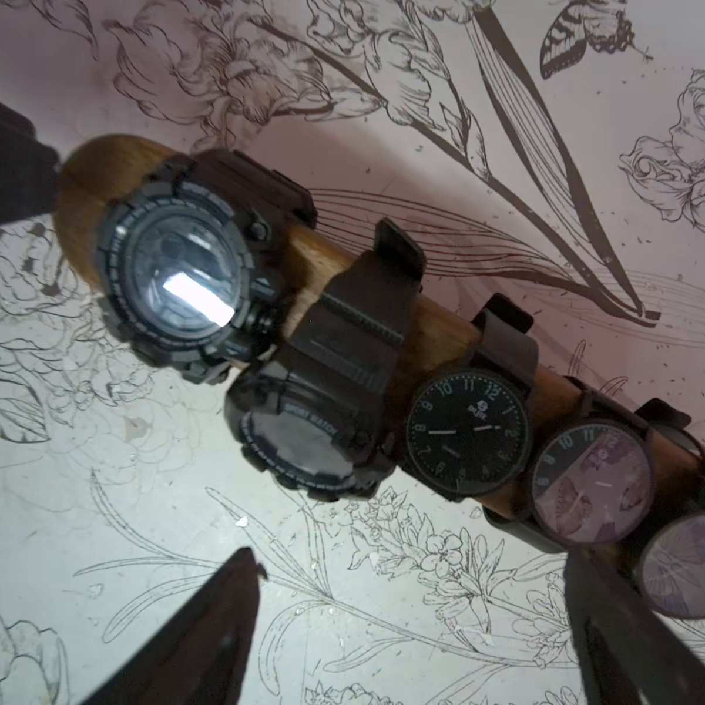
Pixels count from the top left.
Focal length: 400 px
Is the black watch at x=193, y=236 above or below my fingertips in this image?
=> above
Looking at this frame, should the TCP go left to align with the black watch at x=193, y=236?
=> yes
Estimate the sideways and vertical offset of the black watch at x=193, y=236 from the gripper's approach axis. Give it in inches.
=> left by 2.3 in, up by 2.6 in
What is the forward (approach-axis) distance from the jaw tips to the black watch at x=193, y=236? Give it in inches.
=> ~1.7 in
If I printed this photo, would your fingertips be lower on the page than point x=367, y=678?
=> no
